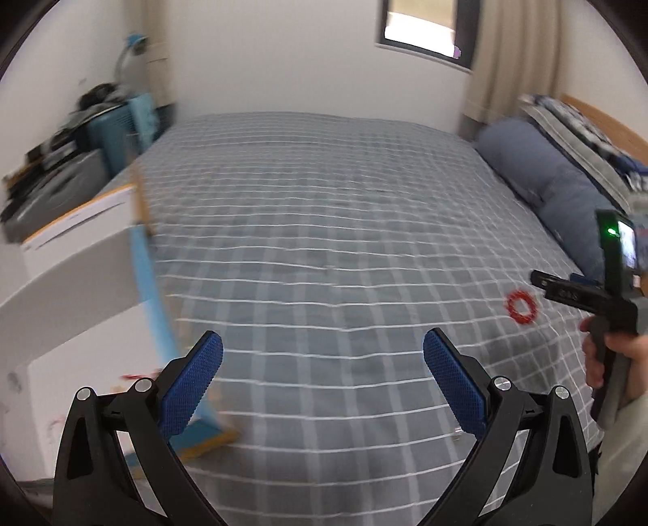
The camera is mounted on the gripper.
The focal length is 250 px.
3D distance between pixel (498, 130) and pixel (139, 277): 125 cm
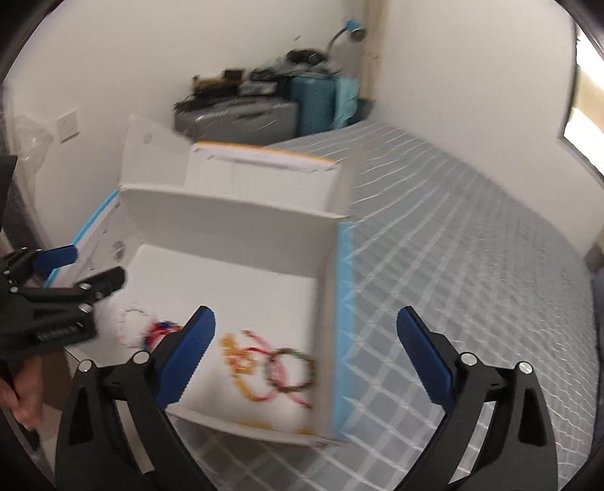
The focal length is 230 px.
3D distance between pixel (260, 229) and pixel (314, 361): 18 cm
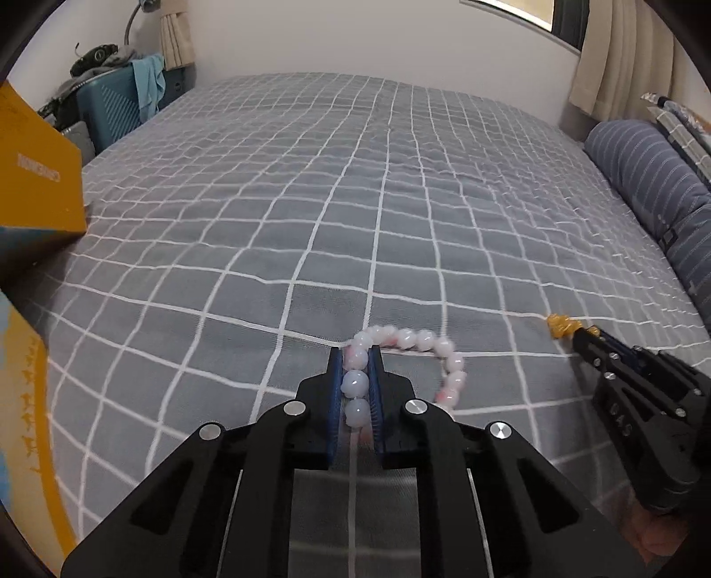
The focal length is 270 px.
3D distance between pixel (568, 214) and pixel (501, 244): 24 cm
